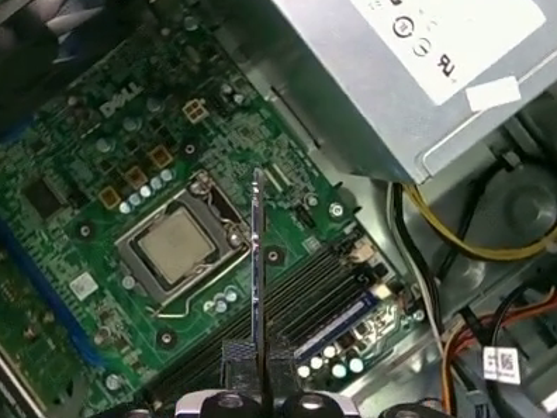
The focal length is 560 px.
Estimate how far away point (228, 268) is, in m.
0.305
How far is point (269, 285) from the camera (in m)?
0.307
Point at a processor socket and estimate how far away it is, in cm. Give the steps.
Pixel: (194, 234)
Opposite edges: (137, 278), (231, 204)
Size in the image = sqrt((231 - 137)^2 + (278 - 204)^2) = 120 px
Actual size ≈ 6.5 cm
Distance from the camera = focal length * actual size / size in the image = 560 * 6.5 / 120 = 30.3 cm
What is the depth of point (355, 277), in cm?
29.9
